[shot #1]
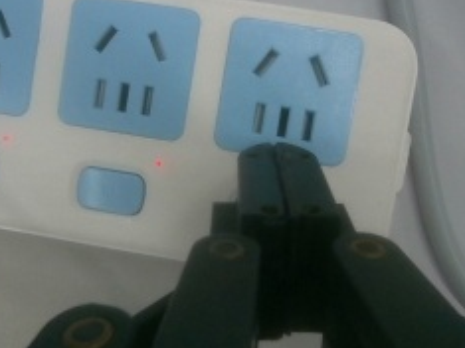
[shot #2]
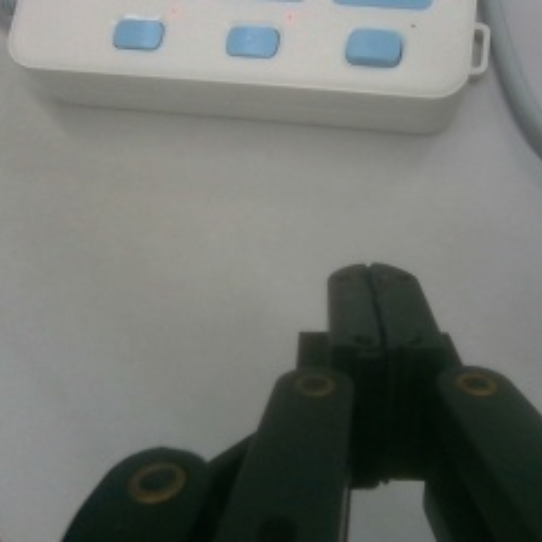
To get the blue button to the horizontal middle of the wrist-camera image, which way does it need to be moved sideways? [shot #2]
left

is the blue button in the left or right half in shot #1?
left

